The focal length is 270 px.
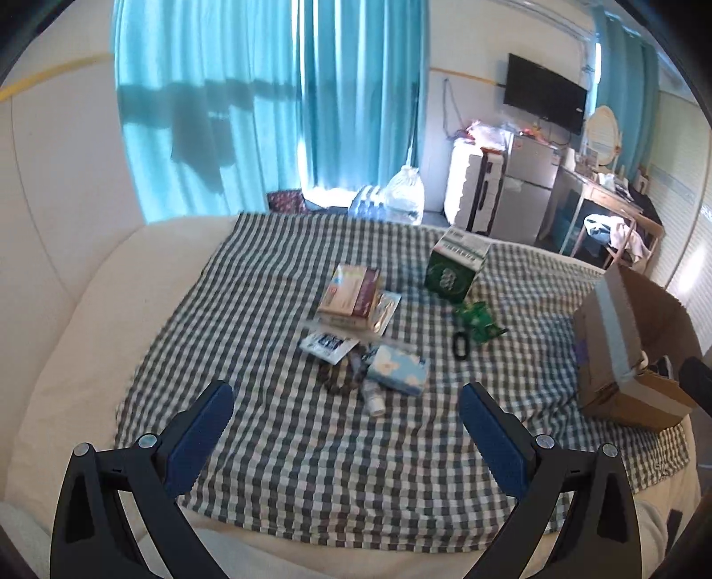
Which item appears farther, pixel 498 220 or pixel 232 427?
pixel 498 220

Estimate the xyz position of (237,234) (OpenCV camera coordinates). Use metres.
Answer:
(-0.235, -0.156, 0.553)

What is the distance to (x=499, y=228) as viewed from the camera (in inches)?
65.18

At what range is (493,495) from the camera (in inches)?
8.80

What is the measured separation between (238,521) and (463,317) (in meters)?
0.407

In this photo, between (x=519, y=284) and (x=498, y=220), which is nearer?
(x=519, y=284)

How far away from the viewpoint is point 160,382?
1.079 ft

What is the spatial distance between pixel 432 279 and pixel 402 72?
190.4 centimetres

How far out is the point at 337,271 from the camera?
441 millimetres

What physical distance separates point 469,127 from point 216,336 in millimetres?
1929

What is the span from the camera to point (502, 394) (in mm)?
319

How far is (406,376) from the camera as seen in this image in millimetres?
323

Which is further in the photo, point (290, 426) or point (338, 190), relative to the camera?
point (338, 190)

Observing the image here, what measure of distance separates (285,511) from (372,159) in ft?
7.249

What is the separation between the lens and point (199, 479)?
240mm

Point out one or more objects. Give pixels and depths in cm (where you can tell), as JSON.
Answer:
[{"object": "black ring", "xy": [460, 346]}, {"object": "tan box", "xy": [351, 296], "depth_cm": 39.9}, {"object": "green wrapper", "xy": [478, 319], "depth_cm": 37.8}, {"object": "suitcase", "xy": [471, 196], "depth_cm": 154.2}, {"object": "small white bottle", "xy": [372, 399], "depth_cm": 31.7}, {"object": "green carton", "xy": [456, 267], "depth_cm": 38.3}]

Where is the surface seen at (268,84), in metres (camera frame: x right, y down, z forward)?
(-0.466, -1.343, 1.217)

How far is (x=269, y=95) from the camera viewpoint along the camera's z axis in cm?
127.4
